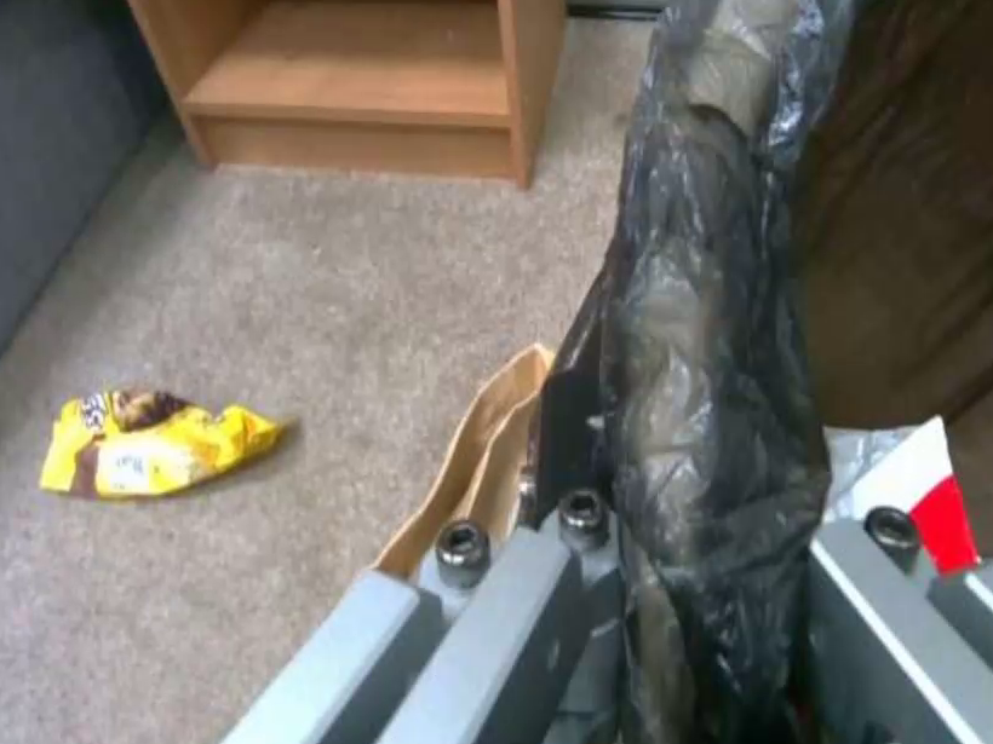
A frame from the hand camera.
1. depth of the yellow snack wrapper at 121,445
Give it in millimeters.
455 millimeters
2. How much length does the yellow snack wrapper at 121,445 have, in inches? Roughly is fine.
7 inches
